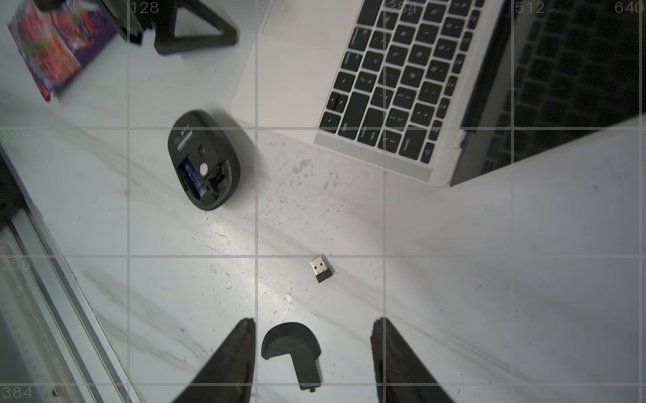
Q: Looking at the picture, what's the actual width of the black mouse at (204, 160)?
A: Just about 6.3 centimeters.
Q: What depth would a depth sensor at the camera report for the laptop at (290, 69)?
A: The camera is 23.7 centimeters from the laptop at (290, 69).
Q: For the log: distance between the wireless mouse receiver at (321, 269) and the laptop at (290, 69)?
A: Roughly 19.2 centimeters.
